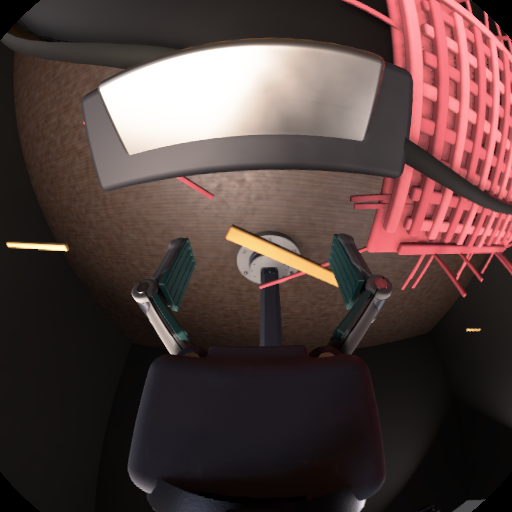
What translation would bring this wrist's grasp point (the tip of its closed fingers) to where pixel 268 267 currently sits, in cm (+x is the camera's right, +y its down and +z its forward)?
(6.2, 6.5, 91.5)

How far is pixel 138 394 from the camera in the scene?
1595 mm

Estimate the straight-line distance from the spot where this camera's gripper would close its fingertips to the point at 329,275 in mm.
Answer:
92

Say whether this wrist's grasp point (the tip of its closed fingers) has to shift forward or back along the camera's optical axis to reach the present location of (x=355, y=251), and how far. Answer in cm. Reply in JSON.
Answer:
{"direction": "back", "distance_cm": 2.7}

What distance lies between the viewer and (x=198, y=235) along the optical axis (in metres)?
1.07

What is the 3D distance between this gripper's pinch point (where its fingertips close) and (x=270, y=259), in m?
0.89

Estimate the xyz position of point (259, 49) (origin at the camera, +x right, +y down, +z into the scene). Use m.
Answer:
(0.002, -0.088, 0.054)

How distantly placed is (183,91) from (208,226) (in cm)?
99.2

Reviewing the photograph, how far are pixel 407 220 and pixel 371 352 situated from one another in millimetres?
2438

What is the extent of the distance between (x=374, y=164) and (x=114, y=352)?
2634mm

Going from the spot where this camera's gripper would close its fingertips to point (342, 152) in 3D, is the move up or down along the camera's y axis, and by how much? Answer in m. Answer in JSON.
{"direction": "up", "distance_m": 0.055}

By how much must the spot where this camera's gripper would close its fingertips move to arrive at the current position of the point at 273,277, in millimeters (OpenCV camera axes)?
(83, 111, 856)

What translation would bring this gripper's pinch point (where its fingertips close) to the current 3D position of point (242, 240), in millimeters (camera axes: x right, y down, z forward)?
(-15, -8, 32)

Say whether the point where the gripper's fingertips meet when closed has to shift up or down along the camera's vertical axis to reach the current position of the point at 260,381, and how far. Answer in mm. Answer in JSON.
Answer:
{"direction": "down", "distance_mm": 38}

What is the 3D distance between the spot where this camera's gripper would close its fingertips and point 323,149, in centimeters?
7.5

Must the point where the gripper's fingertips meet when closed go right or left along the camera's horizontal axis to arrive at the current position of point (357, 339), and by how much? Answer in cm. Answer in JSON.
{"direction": "right", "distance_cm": 4.1}

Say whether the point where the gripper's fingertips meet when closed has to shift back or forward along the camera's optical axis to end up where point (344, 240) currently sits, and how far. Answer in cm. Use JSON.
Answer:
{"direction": "back", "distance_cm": 1.9}

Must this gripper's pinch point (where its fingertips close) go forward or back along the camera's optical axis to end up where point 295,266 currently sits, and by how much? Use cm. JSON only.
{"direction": "forward", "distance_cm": 4.8}

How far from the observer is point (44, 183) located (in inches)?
31.07

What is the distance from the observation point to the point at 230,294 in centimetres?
137.1
